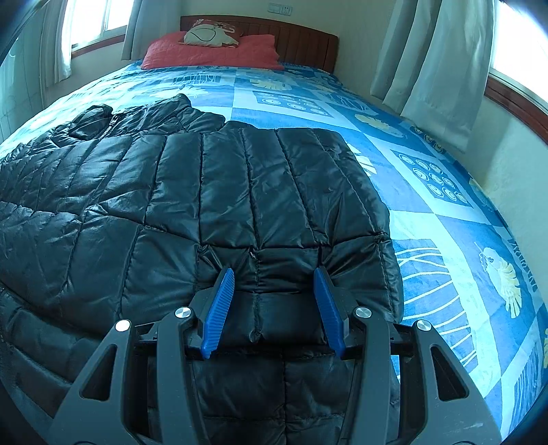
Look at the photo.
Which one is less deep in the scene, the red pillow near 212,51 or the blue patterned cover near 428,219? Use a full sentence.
Checking the red pillow near 212,51 against the blue patterned cover near 428,219, the one with less depth is the blue patterned cover.
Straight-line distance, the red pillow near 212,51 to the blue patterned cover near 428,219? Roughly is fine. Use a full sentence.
The real-world distance between the red pillow near 212,51 and the blue patterned cover near 428,219 is approximately 1158 millimetres.
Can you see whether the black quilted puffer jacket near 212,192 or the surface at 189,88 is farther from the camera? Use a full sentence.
Out of the black quilted puffer jacket near 212,192 and the surface at 189,88, the one further from the camera is the surface at 189,88.
